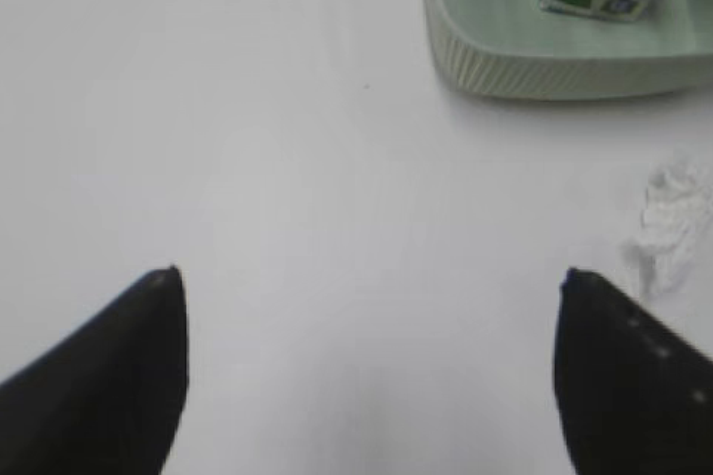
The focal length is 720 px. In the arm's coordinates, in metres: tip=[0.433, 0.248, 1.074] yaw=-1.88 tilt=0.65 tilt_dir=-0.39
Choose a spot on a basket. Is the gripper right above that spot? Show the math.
Basket: pixel (590, 70)
Where the gripper would land: (327, 343)
Gap right in the picture ~ 0.141 m
Gap up in the picture ~ 0.146 m
Picture right, in the arm's axes = (cos(yaw), sin(yaw)) = (cos(-1.88), sin(-1.88)) = (-0.304, -0.953)
Picture up, in the arm's axes = (-sin(yaw), cos(yaw)) = (0.953, -0.304)
Move = gap right * picture right + gap up * picture up = 0.141 * (-0.304, -0.953) + 0.146 * (0.953, -0.304) = (0.096, -0.179) m
Goal = tip + move = (0.433, 0.248) + (0.096, -0.179) = (0.529, 0.069) m
Distance to move = sqrt(0.096**2 + (-0.179)**2) = 0.203 m
Lined up (within 0.02 m)? 0.203 >= 0.02, so no
